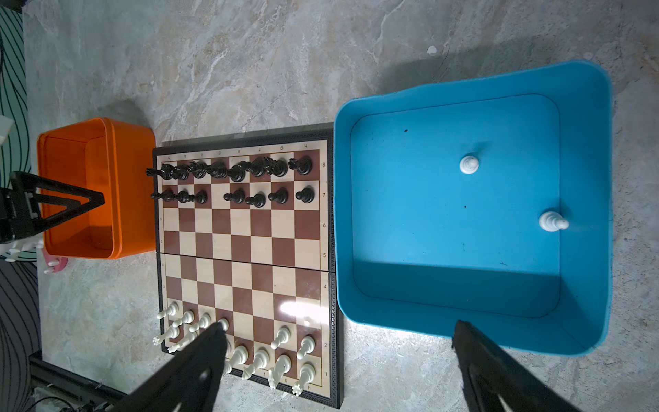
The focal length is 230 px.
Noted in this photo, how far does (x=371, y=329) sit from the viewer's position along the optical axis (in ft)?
0.841

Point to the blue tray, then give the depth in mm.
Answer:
(588, 142), 162 mm

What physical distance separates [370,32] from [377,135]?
0.339 ft

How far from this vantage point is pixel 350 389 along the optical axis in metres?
0.267

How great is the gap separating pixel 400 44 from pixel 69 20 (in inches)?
23.93

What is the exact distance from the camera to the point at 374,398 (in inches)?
10.18

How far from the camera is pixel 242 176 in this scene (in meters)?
0.284

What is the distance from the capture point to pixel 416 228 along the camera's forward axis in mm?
235

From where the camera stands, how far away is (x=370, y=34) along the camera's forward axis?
9.71 inches

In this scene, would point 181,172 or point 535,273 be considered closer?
point 535,273

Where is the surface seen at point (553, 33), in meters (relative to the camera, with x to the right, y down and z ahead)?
(0.182, -0.135, 0.196)

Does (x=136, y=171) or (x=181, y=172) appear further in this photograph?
(x=136, y=171)

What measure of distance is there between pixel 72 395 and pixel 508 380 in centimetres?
75.5

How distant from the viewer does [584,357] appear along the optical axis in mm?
196

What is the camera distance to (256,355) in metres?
0.281

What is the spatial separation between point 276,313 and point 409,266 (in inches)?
6.54

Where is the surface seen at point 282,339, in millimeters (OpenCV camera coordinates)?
(-65, 147, 267)

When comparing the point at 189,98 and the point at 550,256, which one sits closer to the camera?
the point at 550,256
